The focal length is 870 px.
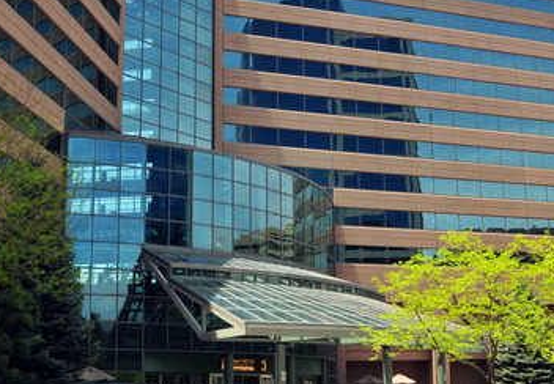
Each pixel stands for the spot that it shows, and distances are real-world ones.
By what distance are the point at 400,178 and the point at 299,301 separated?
83.6 ft

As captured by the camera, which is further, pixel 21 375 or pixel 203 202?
pixel 203 202

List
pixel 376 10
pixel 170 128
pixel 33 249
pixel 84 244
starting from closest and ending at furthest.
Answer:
pixel 33 249, pixel 84 244, pixel 170 128, pixel 376 10

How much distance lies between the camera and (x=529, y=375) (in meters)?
61.7

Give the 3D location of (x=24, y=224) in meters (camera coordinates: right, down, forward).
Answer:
(-9.52, 1.22, 32.40)

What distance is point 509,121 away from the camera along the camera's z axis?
71.4 metres

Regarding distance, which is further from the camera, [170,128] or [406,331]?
[170,128]

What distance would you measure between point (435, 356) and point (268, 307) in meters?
22.0

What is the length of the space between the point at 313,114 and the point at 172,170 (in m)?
21.0

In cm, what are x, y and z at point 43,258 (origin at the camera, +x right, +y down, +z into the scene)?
(-918, 262, 3388)

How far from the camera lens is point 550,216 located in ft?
233

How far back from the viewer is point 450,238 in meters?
31.5

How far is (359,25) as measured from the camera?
67.3 meters

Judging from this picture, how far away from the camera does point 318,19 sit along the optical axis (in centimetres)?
6609

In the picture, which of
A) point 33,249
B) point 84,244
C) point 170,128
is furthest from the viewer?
point 170,128

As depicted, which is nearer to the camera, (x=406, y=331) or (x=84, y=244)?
(x=406, y=331)

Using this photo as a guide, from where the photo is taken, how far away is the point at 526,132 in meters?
71.9

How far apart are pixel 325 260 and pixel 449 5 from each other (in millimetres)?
25347

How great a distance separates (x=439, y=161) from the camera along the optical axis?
223 feet

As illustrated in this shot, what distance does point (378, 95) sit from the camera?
219 feet

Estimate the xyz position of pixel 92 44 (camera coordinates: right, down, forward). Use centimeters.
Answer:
(-1030, -818, 4734)

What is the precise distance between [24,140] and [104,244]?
9.43m

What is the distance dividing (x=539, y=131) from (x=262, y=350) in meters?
36.0
